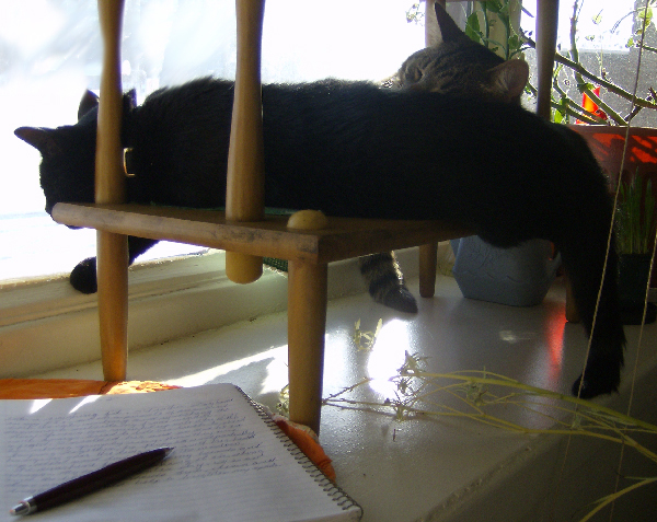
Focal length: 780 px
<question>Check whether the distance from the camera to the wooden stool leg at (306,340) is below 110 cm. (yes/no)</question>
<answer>yes</answer>
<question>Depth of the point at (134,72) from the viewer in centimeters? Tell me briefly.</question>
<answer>It's roughly 94 cm from the lens.</answer>
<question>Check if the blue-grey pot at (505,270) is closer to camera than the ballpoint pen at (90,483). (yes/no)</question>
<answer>no</answer>
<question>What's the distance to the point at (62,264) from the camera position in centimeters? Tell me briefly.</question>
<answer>Somewhere near 97 cm.</answer>
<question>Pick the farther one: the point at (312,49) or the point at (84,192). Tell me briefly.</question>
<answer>The point at (312,49) is the more distant one.</answer>
